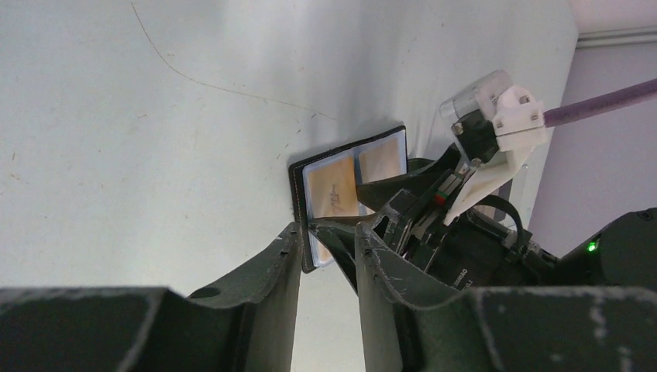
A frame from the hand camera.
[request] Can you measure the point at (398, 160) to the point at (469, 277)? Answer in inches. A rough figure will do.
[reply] Just about 7 in.
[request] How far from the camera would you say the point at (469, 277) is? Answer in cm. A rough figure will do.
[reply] Depth: 20 cm.
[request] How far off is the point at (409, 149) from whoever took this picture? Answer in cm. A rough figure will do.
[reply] The depth is 38 cm.
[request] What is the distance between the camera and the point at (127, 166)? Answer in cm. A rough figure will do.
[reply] Around 19 cm.
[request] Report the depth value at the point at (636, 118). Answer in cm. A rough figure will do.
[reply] Depth: 72 cm.
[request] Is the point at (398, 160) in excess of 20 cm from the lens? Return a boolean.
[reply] true
